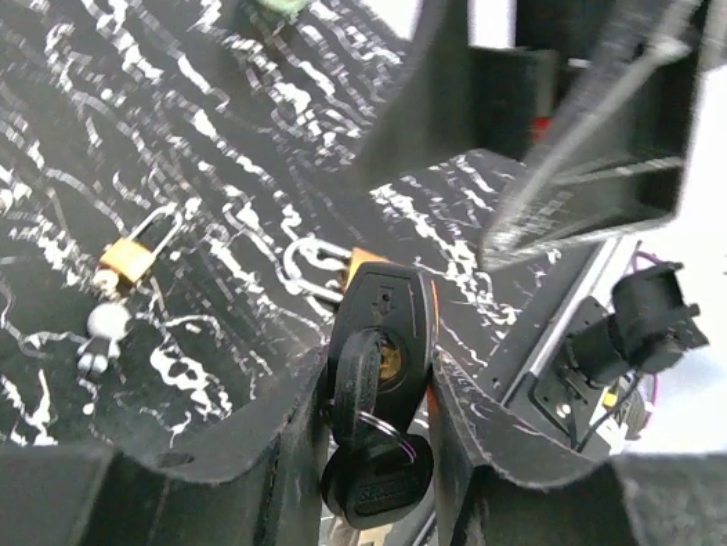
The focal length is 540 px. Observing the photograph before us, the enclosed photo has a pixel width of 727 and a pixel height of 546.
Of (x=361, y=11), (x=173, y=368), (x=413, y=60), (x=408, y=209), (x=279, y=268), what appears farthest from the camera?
(x=361, y=11)

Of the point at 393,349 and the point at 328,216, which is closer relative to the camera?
the point at 393,349

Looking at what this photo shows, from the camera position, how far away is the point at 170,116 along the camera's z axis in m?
0.51

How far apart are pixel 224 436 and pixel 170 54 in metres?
0.56

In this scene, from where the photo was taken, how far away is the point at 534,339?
0.58m

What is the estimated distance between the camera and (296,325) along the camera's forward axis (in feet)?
1.49

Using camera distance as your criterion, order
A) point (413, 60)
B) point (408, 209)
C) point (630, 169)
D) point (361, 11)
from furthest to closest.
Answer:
point (361, 11)
point (408, 209)
point (413, 60)
point (630, 169)

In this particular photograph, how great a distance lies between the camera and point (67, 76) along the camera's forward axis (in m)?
0.48

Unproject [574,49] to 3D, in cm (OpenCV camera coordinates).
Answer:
(8.5, -9.0, 21.6)

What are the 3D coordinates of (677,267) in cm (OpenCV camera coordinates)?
(29.2, -0.5, 48.7)

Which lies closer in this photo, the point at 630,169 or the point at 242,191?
the point at 630,169

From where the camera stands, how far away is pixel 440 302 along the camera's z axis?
54.4cm

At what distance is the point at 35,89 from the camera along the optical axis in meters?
0.46

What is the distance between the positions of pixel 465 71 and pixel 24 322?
0.32m

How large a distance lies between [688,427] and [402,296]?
648 millimetres

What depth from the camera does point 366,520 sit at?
0.378ft

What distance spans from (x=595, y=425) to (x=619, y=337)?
0.10 m

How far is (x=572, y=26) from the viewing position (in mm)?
213

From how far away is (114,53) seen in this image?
52.0 cm

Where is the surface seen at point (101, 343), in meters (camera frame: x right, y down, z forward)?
(-0.174, 0.047, 0.362)

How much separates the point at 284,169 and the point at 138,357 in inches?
9.47

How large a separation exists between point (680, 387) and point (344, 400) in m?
0.69

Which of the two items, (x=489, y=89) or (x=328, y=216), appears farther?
(x=328, y=216)
